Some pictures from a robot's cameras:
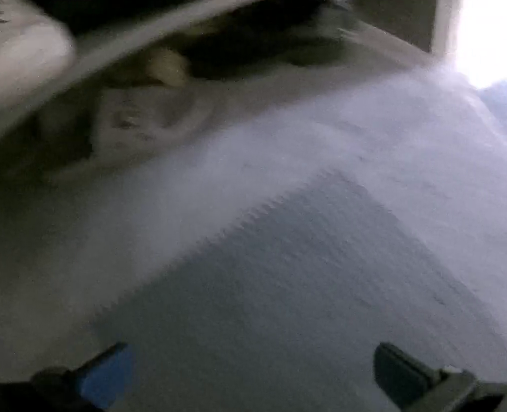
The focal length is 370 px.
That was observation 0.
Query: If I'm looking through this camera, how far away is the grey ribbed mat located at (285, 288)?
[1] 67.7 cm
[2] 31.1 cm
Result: [2] 31.1 cm
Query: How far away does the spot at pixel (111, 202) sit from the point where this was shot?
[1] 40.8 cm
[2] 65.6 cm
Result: [1] 40.8 cm
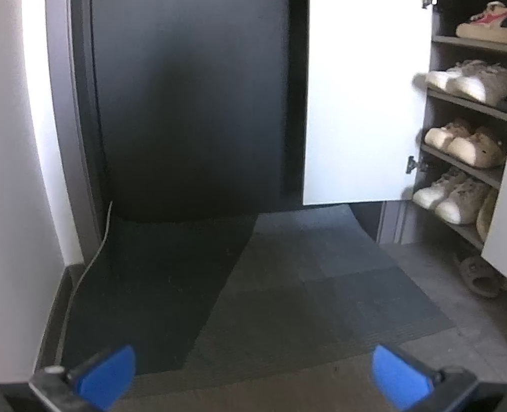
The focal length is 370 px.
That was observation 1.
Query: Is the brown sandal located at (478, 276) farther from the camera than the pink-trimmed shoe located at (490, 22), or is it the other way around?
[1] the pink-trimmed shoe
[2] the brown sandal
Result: [2] the brown sandal
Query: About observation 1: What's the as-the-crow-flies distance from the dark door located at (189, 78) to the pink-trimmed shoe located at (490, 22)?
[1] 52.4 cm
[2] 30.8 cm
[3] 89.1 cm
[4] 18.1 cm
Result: [3] 89.1 cm
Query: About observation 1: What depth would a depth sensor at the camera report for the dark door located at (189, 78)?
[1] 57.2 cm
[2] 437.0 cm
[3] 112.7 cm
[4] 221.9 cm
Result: [3] 112.7 cm
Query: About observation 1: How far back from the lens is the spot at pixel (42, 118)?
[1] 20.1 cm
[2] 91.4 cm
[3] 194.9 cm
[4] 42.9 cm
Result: [2] 91.4 cm
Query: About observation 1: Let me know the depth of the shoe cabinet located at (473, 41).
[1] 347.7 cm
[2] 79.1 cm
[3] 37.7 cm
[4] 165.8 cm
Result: [2] 79.1 cm
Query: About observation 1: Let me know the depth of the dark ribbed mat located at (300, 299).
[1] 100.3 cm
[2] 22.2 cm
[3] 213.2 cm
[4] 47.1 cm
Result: [1] 100.3 cm
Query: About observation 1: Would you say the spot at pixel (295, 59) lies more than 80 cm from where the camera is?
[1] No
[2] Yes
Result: [2] Yes
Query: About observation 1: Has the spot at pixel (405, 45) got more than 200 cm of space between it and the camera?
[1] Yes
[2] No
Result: [2] No
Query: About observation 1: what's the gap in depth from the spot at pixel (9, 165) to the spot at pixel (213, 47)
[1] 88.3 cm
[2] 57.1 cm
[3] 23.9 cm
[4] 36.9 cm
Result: [4] 36.9 cm
